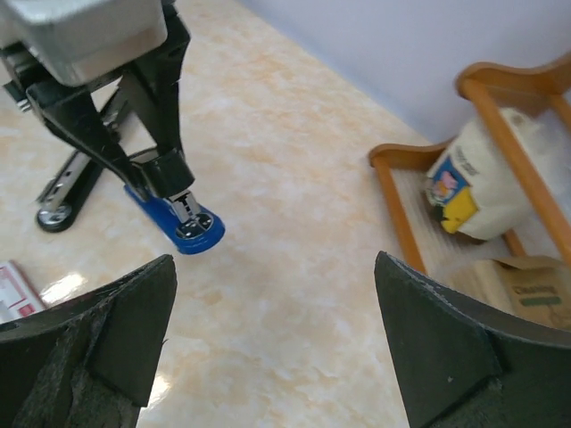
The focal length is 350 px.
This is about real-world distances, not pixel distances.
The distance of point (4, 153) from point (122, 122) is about 0.14 metres.
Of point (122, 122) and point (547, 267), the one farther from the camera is point (122, 122).
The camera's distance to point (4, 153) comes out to 0.41 metres.
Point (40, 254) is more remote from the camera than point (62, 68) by 0.25 metres.
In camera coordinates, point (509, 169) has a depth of 0.35 metres.
